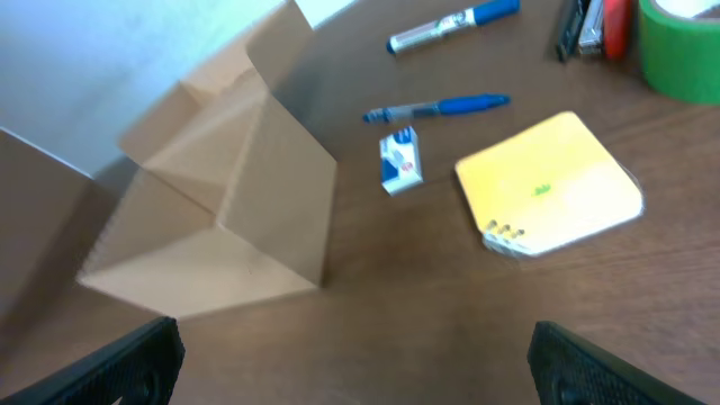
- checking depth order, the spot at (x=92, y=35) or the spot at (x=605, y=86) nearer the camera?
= spot at (x=605, y=86)
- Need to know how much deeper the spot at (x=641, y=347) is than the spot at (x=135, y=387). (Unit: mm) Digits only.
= 84
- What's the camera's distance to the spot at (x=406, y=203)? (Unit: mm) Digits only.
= 286
